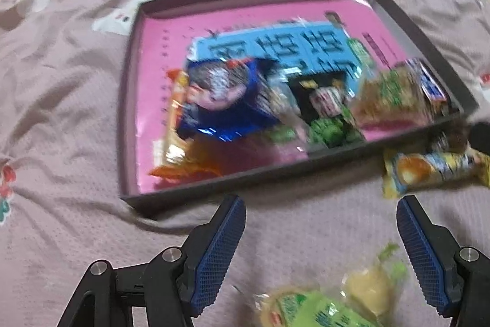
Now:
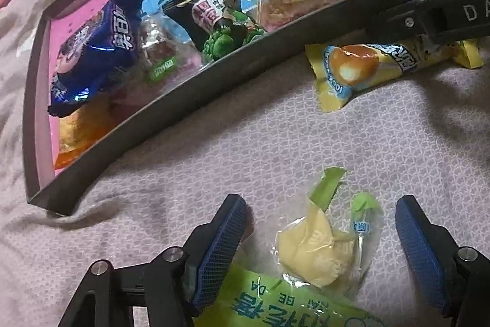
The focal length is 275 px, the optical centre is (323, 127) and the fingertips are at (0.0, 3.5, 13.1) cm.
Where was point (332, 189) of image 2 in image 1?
[385, 257]
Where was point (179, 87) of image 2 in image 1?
[303, 160]
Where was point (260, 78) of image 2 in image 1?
[349, 165]
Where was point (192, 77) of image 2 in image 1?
[310, 155]
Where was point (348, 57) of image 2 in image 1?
[410, 164]
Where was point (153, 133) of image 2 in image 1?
[260, 182]
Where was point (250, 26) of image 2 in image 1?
[352, 123]
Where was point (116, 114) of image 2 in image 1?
[229, 153]
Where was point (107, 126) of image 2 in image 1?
[218, 160]
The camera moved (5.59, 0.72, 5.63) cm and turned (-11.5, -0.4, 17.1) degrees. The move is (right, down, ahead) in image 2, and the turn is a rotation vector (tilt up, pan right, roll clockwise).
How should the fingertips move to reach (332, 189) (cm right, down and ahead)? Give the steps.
Match in image 1: (385, 257)
Lens distortion: too large to triangulate
Depth by eye ≈ 12.4 cm
Right of the camera = (x − centre x) × depth ÷ focal length = (332 − 323) × 12.4 ÷ 275 = 0.4 cm
Down from the camera = (y − centre y) × depth ÷ focal length = (189 − 127) × 12.4 ÷ 275 = 2.8 cm
From the fingertips = (right, down, depth) − fingertips = (0.4, 2.8, 12.4) − (0.0, 3.5, 13.1) = (0.4, -0.7, -0.7) cm
Between the fingers? yes
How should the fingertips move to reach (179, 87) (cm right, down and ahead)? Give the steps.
Match in image 1: (303, 160)
Lens distortion: too large to triangulate
Depth by eye ≈ 11.2 cm
Right of the camera ≈ -6.6 cm
Down from the camera ≈ -1.8 cm
From the fingertips = (right, down, depth) − fingertips = (-6.6, -1.8, 11.2) − (0.0, 3.5, 13.1) = (-6.6, -5.3, -1.9) cm
Between the fingers? no
